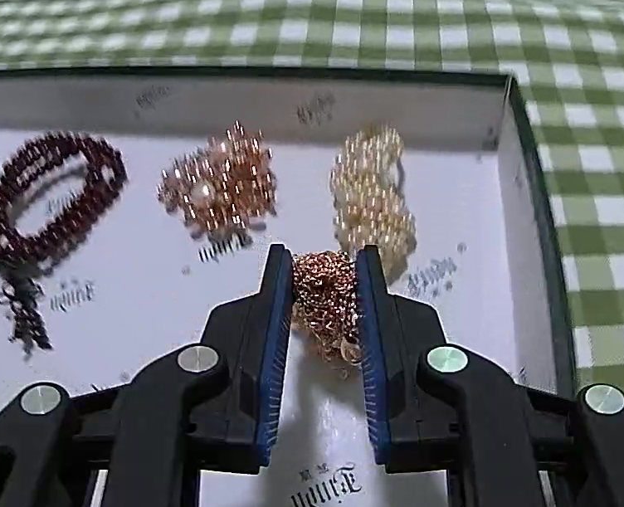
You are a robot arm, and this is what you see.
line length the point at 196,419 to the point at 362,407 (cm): 7.9
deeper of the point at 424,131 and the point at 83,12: point at 83,12
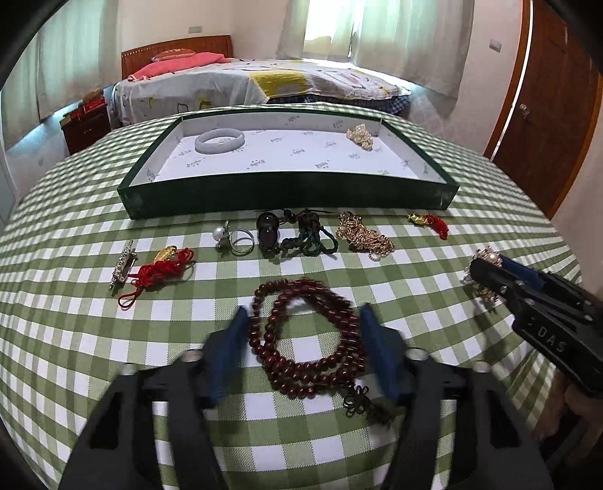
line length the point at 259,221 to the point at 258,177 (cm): 3.3
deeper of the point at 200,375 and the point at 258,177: point at 258,177
